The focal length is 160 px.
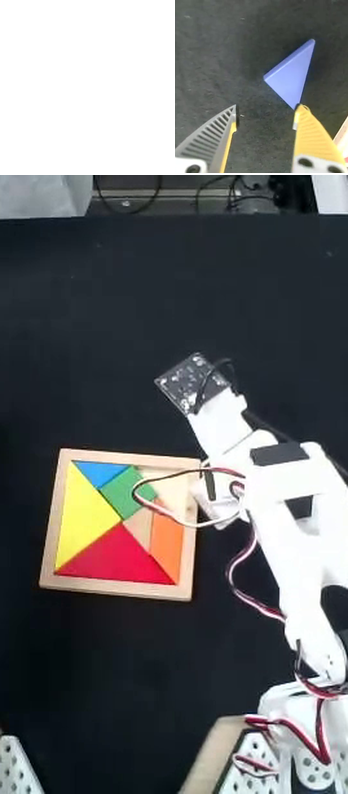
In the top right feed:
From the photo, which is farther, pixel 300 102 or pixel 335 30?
pixel 300 102

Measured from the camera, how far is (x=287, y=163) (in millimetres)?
201

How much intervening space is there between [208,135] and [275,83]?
0.07 meters

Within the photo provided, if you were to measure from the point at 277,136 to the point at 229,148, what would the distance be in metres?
0.05

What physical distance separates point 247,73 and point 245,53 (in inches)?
0.64

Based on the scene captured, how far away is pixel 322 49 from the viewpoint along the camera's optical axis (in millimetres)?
123

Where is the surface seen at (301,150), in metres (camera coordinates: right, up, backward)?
(0.020, -0.032, -0.085)

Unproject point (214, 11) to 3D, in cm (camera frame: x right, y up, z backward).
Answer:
(-2.9, 4.7, -10.0)

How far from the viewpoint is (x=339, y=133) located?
6.97 inches

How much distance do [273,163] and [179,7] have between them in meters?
0.18

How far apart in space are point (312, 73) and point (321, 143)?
5.9 cm

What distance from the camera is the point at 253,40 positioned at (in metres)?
0.11

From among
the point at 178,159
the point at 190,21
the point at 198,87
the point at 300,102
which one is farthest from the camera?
the point at 300,102

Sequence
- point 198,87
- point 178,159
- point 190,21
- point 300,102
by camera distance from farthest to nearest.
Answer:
1. point 300,102
2. point 198,87
3. point 190,21
4. point 178,159

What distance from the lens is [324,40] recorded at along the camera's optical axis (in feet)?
0.39

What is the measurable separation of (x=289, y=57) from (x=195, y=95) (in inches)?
3.18

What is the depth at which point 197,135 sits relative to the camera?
0.09 m

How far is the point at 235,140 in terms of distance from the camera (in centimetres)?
16.8

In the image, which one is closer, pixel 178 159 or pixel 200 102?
pixel 178 159

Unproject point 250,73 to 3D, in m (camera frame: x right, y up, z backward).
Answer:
(-0.009, 0.010, -0.127)

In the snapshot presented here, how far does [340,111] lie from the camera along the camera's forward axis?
16.1 centimetres

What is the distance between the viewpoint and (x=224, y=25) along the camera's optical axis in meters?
0.10

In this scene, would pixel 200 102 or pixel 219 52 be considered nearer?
pixel 219 52
